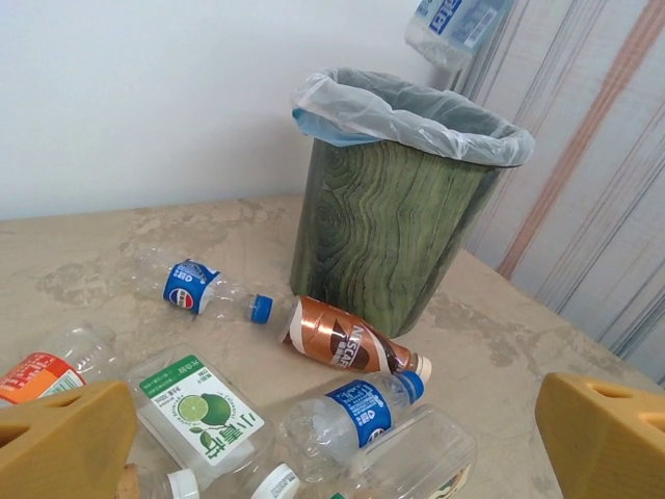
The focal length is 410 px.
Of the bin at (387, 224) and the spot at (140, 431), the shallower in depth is the spot at (140, 431).
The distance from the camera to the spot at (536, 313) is 0.641 m.
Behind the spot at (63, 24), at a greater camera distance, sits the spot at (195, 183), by 0.210 m.
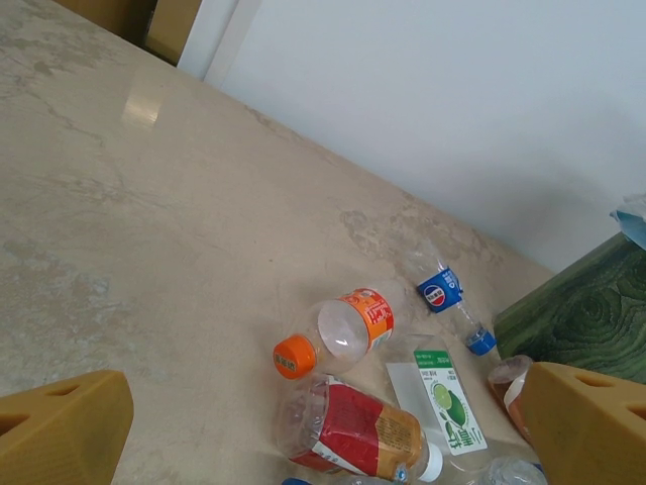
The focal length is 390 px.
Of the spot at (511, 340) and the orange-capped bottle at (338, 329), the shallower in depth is the orange-capped bottle at (338, 329).
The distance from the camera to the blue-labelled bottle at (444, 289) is 0.476 m.
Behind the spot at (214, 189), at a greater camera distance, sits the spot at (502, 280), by 0.262 m.
